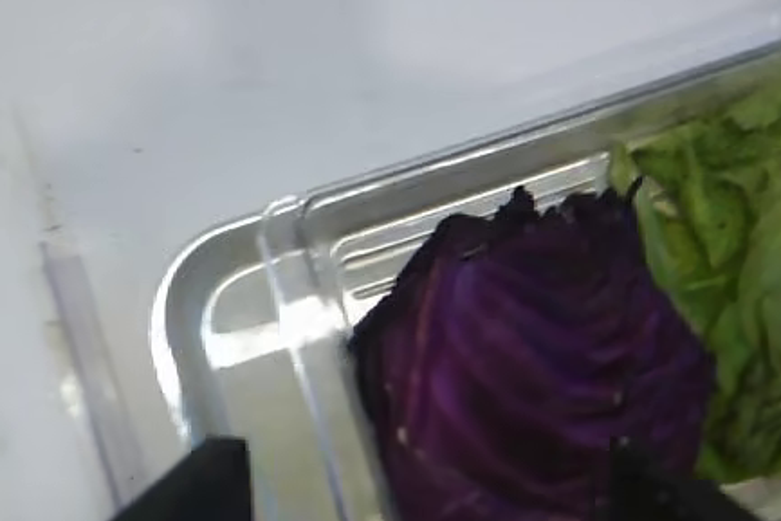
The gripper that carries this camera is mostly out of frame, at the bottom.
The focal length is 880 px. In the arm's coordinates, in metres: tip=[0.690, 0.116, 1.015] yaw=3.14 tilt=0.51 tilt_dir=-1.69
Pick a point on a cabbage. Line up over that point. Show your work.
Cabbage: pixel (540, 383)
Spot straight below the gripper: (392, 453)
Error right in the image ≈ 0.042 m
Error up in the image ≈ 0.020 m
Image right, in the arm's axes = (cos(yaw), sin(yaw)) = (cos(3.14), sin(3.14)) = (-1.000, 0.002)
Image up, in the arm's axes = (-sin(yaw), cos(yaw)) = (-0.002, -1.000)
Move = error right × image right + error up × image up = 0.042 × (-1.000, 0.002) + 0.020 × (-0.002, -1.000) = (-0.042, -0.020) m
New position = tip + move = (0.690, 0.116) + (-0.042, -0.020) = (0.648, 0.096) m
Length of the move = √((-0.042)² + (-0.020)²) = 0.047 m
Lined up to begin with (within 0.02 m)? 0.047 ≥ 0.02, so no
